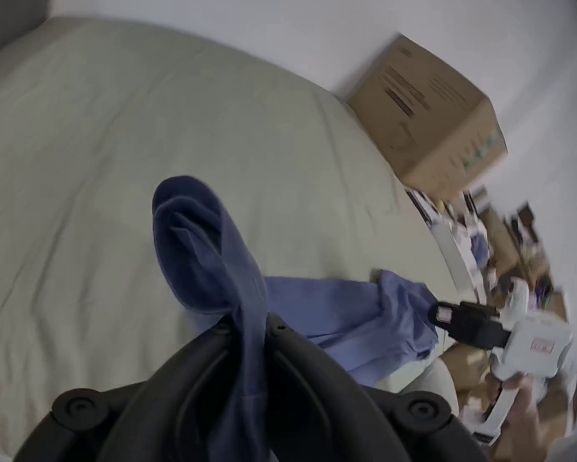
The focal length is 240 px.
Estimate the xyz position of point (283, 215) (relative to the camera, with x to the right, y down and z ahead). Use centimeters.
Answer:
(-0.8, -2.7, 40.0)

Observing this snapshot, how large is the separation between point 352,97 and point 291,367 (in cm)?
133.8

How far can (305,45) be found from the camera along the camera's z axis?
836mm

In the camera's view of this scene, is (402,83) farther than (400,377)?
Yes

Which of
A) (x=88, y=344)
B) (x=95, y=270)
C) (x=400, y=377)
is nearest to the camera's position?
(x=88, y=344)

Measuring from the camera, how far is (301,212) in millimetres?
429

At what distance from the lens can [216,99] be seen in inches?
18.92

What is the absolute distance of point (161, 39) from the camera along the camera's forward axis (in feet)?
1.736

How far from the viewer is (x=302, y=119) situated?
0.659 meters

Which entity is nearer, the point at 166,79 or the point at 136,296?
the point at 136,296

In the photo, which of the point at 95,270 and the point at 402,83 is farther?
the point at 402,83

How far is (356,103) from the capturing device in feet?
3.582

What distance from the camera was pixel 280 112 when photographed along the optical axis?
0.609 metres

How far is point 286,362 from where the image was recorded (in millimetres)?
73

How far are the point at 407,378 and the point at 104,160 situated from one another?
24.99 inches

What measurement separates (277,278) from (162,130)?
1.025 ft

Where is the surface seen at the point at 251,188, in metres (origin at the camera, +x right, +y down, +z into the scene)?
(-0.062, -0.072, 0.390)

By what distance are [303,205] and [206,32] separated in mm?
844

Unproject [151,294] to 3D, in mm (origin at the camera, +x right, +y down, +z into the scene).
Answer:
(-147, 72, 225)

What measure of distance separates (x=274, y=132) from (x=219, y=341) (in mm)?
527

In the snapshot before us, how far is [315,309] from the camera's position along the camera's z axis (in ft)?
1.071

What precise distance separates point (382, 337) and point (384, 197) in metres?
0.448

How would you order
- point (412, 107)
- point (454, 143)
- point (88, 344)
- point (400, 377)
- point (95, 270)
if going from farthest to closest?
point (412, 107) > point (454, 143) > point (400, 377) > point (95, 270) > point (88, 344)
